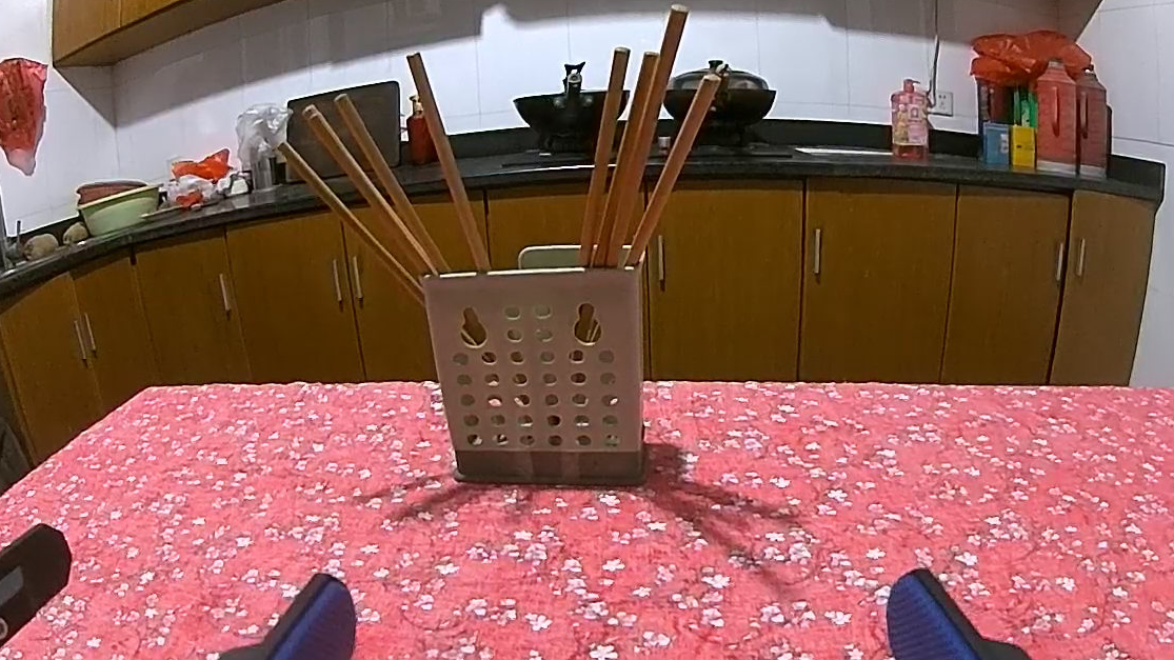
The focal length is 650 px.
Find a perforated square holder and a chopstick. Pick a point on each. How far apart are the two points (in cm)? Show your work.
Perforated square holder: at (540, 354), depth ≈ 38.6 cm
Chopstick: at (692, 130), depth ≈ 30.3 cm
Offset in the image plane ≈ 13.6 cm
Depth offset = 38.6 − 30.3 = 8.3 cm
Straight-line distance = √(offset in the image plane² + depth offset²) = √(13.6² + 8.3²) = 15.9 cm
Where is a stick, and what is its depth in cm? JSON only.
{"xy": [417, 68], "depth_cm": 29.1}
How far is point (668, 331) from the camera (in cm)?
158.5
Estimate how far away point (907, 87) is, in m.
1.753
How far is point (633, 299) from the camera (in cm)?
36.8
